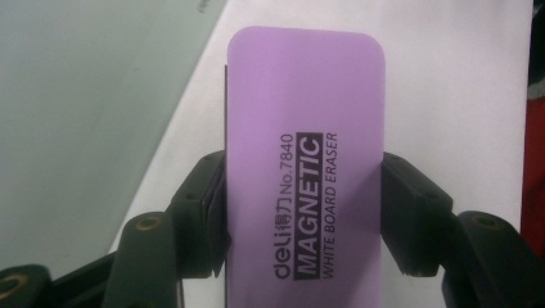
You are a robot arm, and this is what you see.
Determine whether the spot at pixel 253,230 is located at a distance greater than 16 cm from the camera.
no
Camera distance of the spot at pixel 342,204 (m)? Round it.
approximately 0.08 m
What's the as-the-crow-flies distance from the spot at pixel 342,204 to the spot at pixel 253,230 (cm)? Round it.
approximately 3 cm
